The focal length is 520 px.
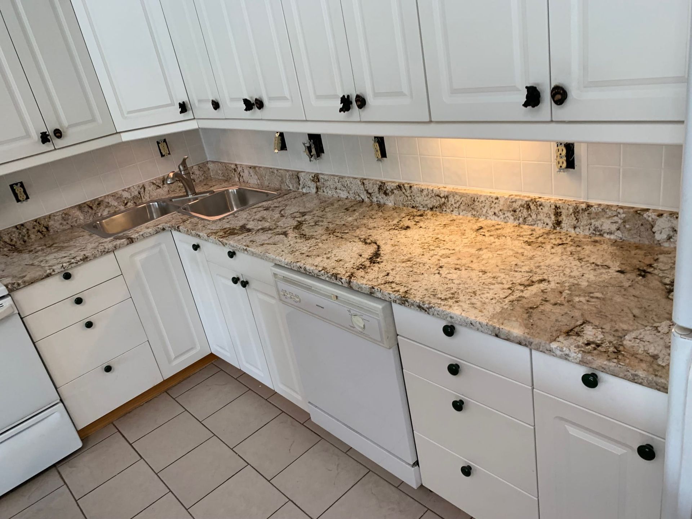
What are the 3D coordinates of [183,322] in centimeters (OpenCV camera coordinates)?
(-87, 33, 278)

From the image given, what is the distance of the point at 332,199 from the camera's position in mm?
2453

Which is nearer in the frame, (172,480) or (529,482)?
(529,482)

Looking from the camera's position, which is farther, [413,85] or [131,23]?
[131,23]

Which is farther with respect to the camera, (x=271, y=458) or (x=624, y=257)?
(x=271, y=458)

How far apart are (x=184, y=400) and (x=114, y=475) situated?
1.65 feet

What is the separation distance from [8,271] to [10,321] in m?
0.26

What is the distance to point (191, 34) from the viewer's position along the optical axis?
2264mm

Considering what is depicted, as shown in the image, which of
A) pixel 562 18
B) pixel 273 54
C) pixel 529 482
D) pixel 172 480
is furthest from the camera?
pixel 172 480

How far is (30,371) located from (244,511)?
113cm

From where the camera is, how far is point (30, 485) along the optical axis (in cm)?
237

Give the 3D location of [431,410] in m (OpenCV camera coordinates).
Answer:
(0.26, 0.46, 1.60)

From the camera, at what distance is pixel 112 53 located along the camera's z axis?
2436mm

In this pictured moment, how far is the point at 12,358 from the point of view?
223 cm

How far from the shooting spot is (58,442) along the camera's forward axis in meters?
2.42

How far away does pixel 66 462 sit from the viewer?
2473 mm

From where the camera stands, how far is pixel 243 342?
254 cm

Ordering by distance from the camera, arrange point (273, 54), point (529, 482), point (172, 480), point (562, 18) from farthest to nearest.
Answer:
point (172, 480)
point (273, 54)
point (529, 482)
point (562, 18)

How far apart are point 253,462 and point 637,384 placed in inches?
66.1

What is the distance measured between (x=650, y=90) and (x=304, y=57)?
111cm

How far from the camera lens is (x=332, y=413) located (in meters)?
2.07

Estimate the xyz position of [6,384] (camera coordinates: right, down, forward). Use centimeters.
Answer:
(-145, 53, 223)

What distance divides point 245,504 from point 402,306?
3.72ft
